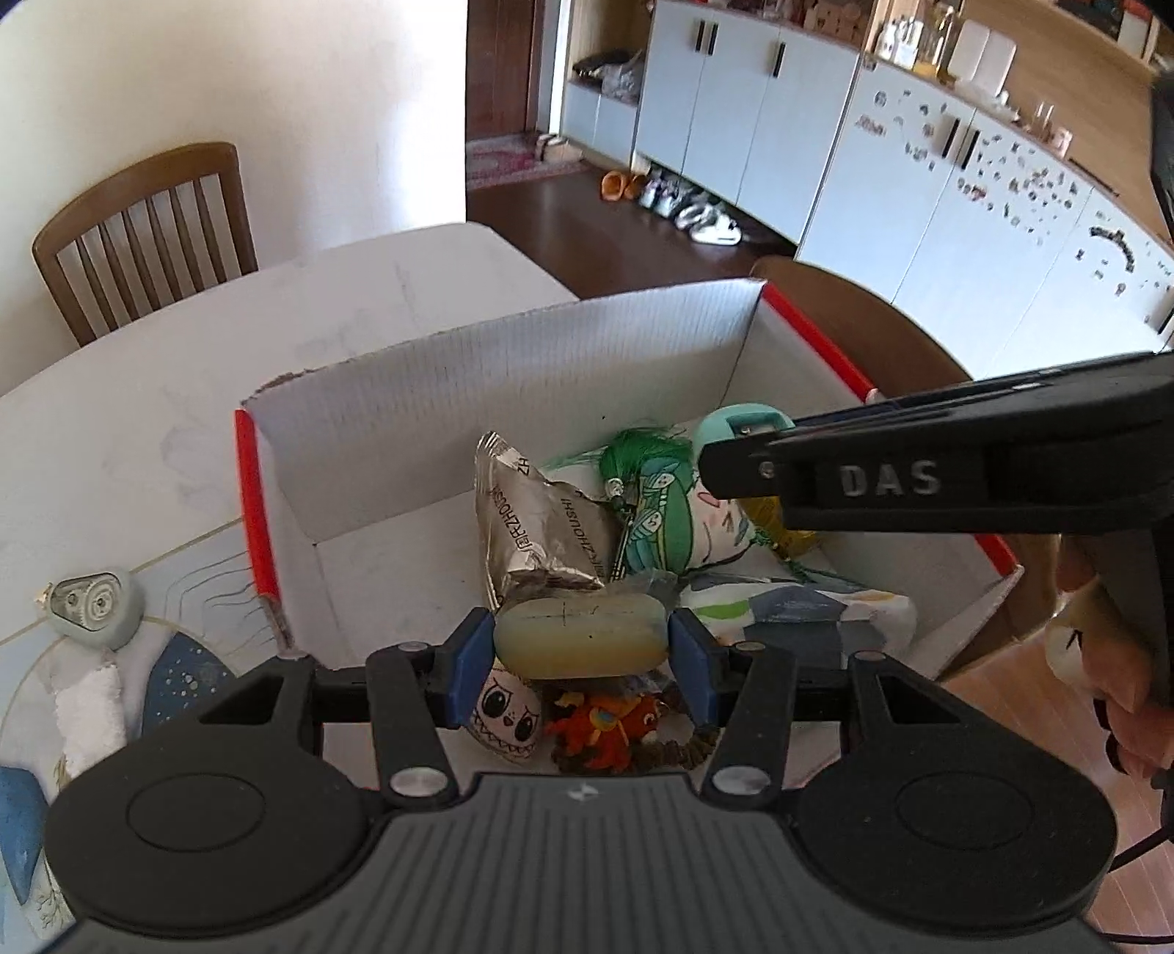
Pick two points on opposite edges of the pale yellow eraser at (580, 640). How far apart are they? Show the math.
Physical span: about 2.2 cm
Edges: (578, 595), (583, 677)
Span in the image = sqrt((583 - 578)^2 + (677 - 595)^2) = 82 px
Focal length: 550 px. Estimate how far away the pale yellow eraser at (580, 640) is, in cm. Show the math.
Distance from the camera = focal length * physical span / span in the image = 550 * 2.2 / 82 = 14.8 cm
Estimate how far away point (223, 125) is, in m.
0.710
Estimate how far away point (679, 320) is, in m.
0.281
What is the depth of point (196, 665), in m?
0.226
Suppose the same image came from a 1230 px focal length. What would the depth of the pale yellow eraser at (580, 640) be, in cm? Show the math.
Distance from the camera = focal length * physical span / span in the image = 1230 * 2.2 / 82 = 33.0 cm
